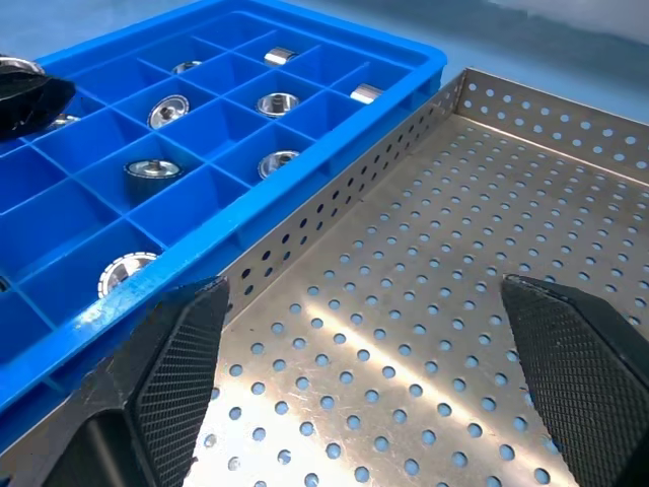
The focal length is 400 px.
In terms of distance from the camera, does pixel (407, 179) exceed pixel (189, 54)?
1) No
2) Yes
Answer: 1) No
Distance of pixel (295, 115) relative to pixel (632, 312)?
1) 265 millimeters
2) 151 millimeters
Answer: 1) 265 millimeters
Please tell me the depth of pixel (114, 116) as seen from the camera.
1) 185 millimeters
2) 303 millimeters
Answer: 2) 303 millimeters
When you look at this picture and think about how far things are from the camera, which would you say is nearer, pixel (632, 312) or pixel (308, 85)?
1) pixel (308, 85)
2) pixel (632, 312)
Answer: 2) pixel (632, 312)
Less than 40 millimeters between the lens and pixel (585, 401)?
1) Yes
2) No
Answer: 2) No
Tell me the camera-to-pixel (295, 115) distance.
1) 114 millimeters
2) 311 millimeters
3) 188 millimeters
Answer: 2) 311 millimeters
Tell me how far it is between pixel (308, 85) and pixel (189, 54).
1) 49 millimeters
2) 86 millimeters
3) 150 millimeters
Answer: 3) 150 millimeters
